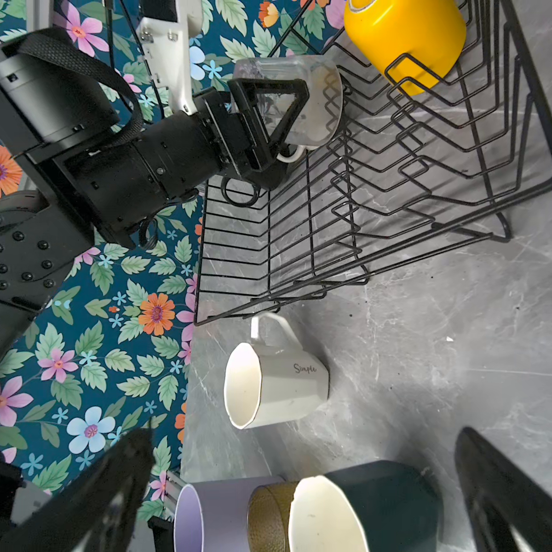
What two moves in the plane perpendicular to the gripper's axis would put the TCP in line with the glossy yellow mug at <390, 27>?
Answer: right 8.1 centimeters and up 13.9 centimeters
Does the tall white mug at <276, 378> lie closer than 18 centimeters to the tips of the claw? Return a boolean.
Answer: false
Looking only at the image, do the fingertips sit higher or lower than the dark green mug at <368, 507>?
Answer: higher
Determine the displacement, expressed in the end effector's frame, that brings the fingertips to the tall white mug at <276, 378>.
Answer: left 2.0 centimeters, down 15.7 centimeters and forward 17.9 centimeters
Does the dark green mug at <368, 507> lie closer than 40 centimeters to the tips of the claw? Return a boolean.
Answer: true
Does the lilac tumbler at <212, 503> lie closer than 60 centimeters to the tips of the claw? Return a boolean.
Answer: true
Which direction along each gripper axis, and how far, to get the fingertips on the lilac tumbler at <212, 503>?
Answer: left 9.3 centimeters, down 28.3 centimeters and forward 13.3 centimeters
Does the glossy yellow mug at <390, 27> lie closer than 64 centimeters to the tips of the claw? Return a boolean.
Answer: true
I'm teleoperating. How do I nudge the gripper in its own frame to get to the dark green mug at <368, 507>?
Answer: right 4.9 centimeters, down 14.4 centimeters and forward 5.7 centimeters
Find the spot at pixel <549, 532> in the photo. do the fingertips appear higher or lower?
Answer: higher
